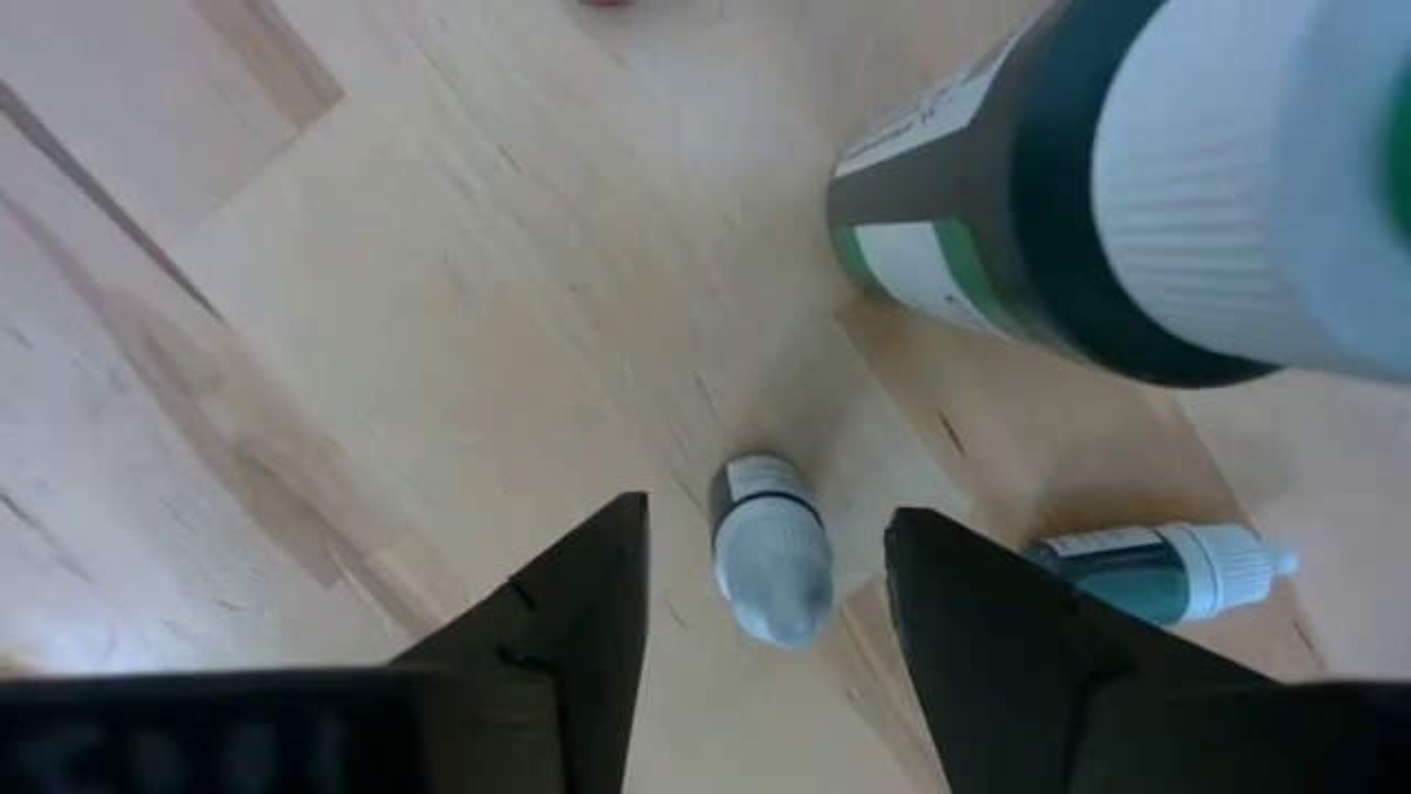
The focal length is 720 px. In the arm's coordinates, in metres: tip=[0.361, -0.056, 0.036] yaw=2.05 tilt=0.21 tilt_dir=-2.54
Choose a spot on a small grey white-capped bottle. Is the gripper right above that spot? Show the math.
Small grey white-capped bottle: pixel (768, 550)
Spot straight below the gripper: (777, 528)
Offset right in the picture ≈ -0.002 m
Offset up in the picture ≈ -0.001 m
Picture right, in the arm's axes = (cos(yaw), sin(yaw)) = (cos(2.05), sin(2.05)) = (-0.461, 0.887)
Picture up, in the arm's axes = (-sin(yaw), cos(yaw)) = (-0.887, -0.461)
Move = offset right × picture right + offset up × picture up = -0.002 × (-0.461, 0.887) + (-0.001) × (-0.887, -0.461) = (0.002, -0.001) m
Goal = tip + move = (0.361, -0.056) + (0.002, -0.001) = (0.363, -0.057) m
Distance to move = √(0.002² + (-0.001)²) = 0.002 m
Lined up (within 0.02 m)? 0.002 < 0.02, so yes
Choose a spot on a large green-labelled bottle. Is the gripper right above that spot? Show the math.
Large green-labelled bottle: pixel (1125, 188)
Spot straight below the gripper: (777, 528)
Offset right in the picture ≈ 0.018 m
Offset up in the picture ≈ 0.041 m
Picture right, in the arm's axes = (cos(yaw), sin(yaw)) = (cos(2.05), sin(2.05)) = (-0.461, 0.887)
Picture up, in the arm's axes = (-sin(yaw), cos(yaw)) = (-0.887, -0.461)
Move = offset right × picture right + offset up × picture up = 0.018 × (-0.461, 0.887) + 0.041 × (-0.887, -0.461) = (-0.045, -0.003) m
Goal = tip + move = (0.361, -0.056) + (-0.045, -0.003) = (0.316, -0.059) m
Distance to move = √((-0.045)² + (-0.003)²) = 0.045 m
Lined up (within 0.02 m)? 0.045 ≥ 0.02, so no
